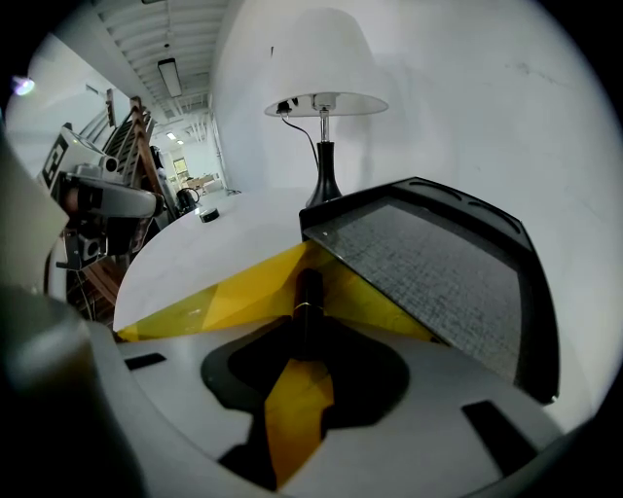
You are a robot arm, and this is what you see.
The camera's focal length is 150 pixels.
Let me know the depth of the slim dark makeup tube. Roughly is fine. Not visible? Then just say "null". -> 4in
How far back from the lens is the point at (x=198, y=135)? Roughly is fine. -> 116in
